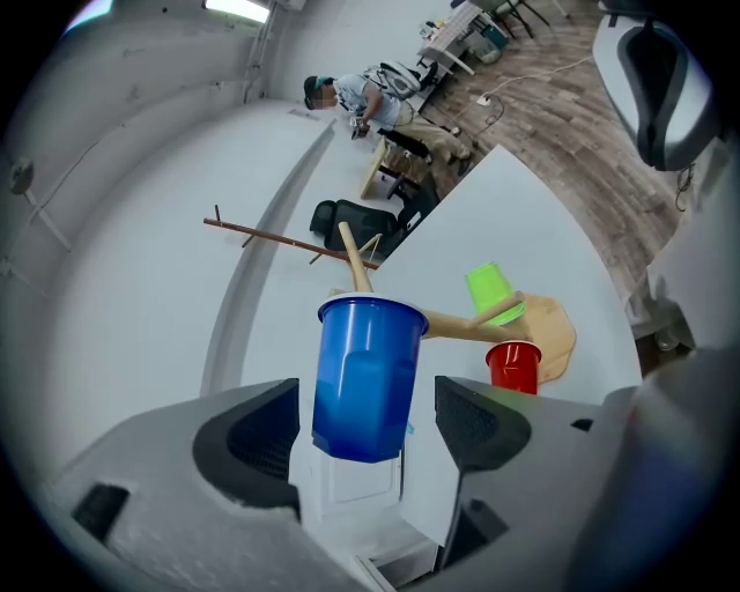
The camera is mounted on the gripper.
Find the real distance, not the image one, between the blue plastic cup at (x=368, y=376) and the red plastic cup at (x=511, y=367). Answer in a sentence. A string stretched from the blue plastic cup at (x=368, y=376) to the red plastic cup at (x=511, y=367) would measure 19.6 centimeters.
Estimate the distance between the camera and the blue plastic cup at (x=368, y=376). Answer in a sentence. The picture puts the blue plastic cup at (x=368, y=376) at a depth of 6.9 centimeters.
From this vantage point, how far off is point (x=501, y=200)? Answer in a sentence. The camera depth at point (x=501, y=200) is 32.6 centimeters.
